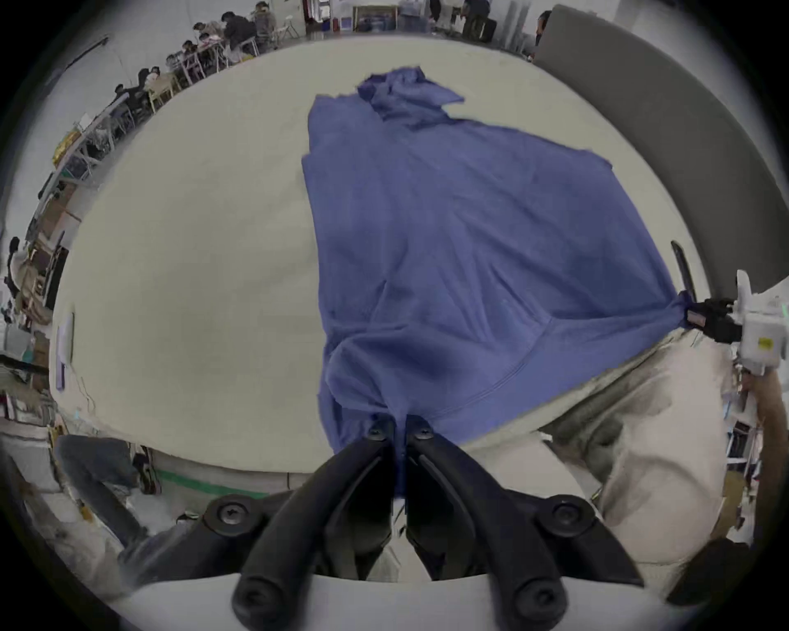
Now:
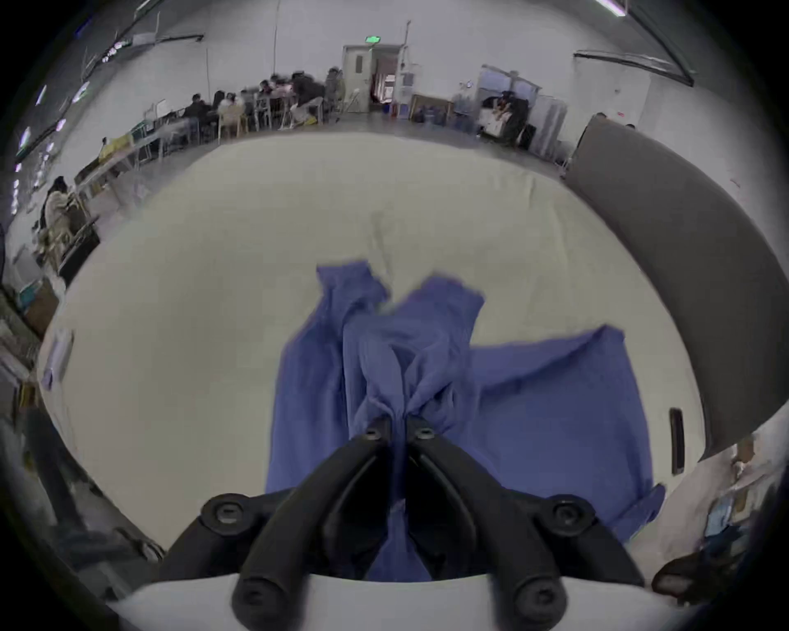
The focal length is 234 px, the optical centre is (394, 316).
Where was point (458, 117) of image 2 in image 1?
[408, 19]
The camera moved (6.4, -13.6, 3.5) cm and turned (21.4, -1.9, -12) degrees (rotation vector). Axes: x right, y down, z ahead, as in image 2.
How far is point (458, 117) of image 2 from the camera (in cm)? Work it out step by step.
Match in image 1: (408, 19)
Lens distortion: too large to triangulate
Depth ~ 412.9 cm
